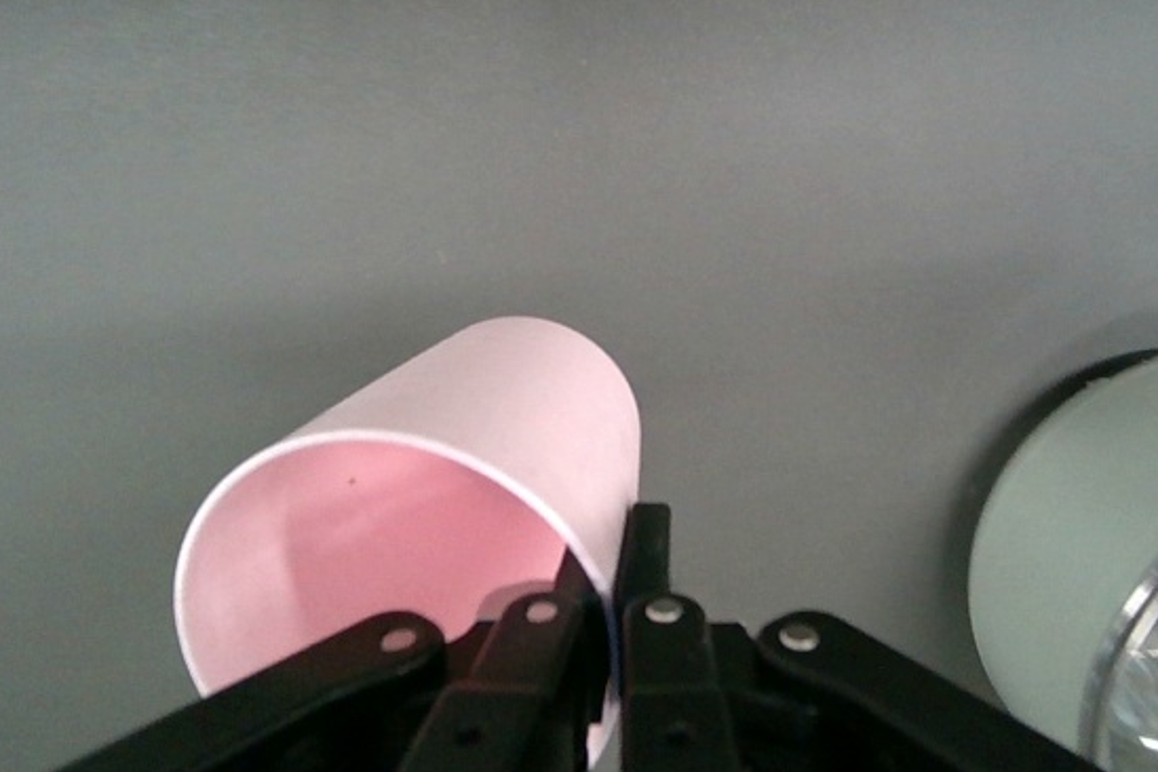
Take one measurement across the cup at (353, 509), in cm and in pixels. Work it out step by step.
Actual span: about 8.5 cm
Opposite edges: (180, 554), (640, 435)
Apparent span = sqrt((640 - 180)^2 + (554 - 435)^2) = 475 px
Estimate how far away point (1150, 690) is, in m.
0.414
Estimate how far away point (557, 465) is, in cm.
13.1
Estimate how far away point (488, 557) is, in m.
0.188
